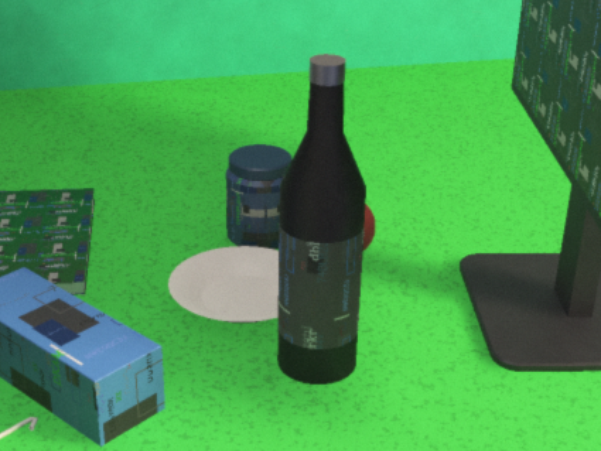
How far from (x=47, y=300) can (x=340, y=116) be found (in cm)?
32.2

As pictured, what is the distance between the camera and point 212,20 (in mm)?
1674

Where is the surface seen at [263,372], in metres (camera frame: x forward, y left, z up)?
(0.996, 0.035, -0.139)

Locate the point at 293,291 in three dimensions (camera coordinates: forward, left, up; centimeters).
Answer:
(94.4, 0.6, -5.9)

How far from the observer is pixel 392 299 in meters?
1.120

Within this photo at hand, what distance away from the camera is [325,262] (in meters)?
0.920

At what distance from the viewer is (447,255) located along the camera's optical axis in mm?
1207

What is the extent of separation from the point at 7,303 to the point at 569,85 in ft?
1.892

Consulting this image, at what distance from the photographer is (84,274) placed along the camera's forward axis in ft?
3.671

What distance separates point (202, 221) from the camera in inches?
49.95

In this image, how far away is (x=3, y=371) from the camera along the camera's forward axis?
96.9 centimetres

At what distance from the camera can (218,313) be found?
3.542ft

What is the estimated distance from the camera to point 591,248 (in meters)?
1.040

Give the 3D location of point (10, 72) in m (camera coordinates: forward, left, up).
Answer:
(1.635, 0.446, 0.235)

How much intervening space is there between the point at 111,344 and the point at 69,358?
0.038 meters
